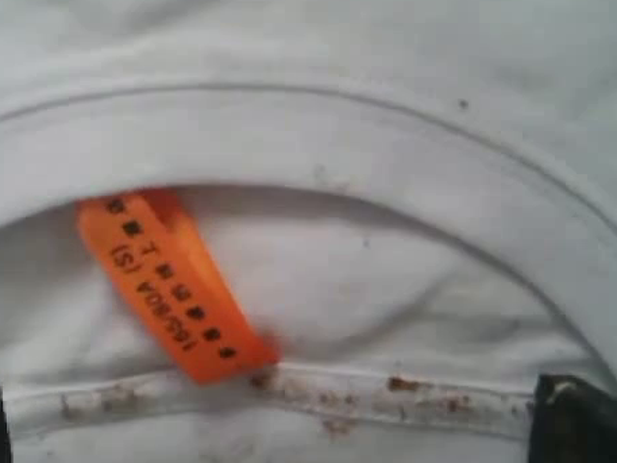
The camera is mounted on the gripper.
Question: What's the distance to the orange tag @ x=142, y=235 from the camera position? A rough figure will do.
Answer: 121 mm

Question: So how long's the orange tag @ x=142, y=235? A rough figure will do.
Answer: 40 mm

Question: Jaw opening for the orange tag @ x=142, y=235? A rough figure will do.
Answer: 17 mm

